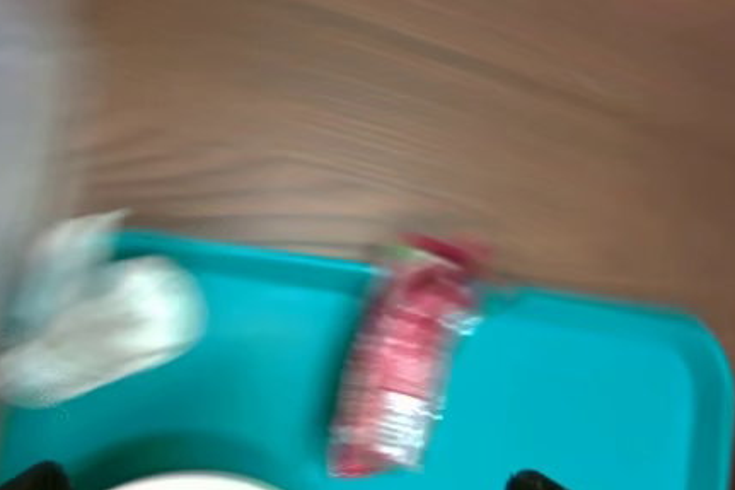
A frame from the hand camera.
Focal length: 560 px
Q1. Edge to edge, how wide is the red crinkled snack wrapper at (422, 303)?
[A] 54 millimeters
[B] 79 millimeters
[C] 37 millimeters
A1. A

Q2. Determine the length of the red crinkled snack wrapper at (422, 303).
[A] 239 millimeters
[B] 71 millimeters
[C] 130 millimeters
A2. C

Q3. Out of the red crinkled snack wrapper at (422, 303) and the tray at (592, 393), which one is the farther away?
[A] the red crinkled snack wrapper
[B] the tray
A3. B

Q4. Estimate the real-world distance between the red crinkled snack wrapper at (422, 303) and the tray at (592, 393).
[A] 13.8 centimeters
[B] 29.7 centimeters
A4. A

